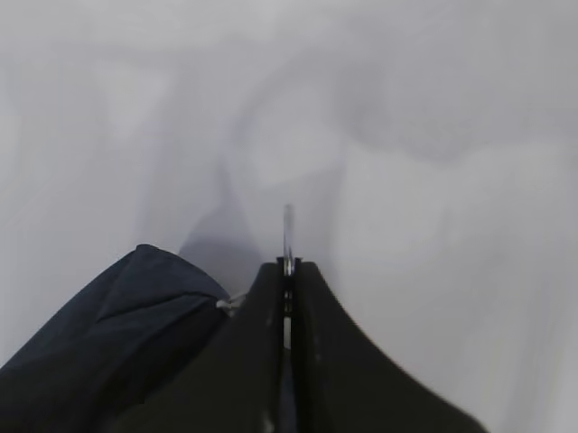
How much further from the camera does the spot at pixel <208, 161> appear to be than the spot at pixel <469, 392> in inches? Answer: 2.4 in
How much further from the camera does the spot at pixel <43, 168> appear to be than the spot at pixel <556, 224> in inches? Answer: 4.8 in
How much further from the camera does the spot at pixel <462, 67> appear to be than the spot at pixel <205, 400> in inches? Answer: 5.3 in
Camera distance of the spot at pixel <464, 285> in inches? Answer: 7.3 in
